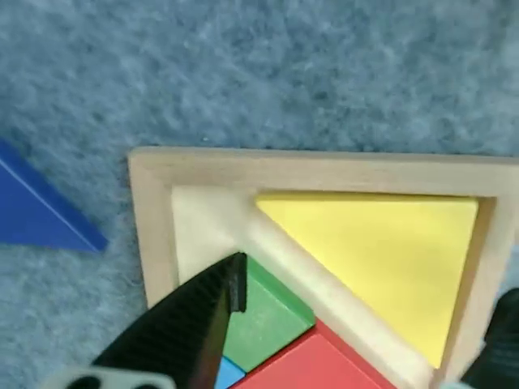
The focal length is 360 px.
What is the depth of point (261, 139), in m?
0.113
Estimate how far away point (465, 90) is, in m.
0.106
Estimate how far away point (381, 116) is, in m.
0.109
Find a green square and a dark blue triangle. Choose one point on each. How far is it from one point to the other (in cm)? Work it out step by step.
Green square: at (276, 316), depth ≈ 12.8 cm
Dark blue triangle: at (38, 216), depth ≈ 11.4 cm
Gap in the image plane ≈ 8.3 cm
Depth gap = 12.8 - 11.4 = 1.4 cm
Straight-line distance = √(gap in the image plane² + depth gap²) = √(8.3² + 1.4²) = 8.4 cm
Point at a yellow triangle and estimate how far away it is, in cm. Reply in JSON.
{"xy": [395, 249], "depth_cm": 12.1}
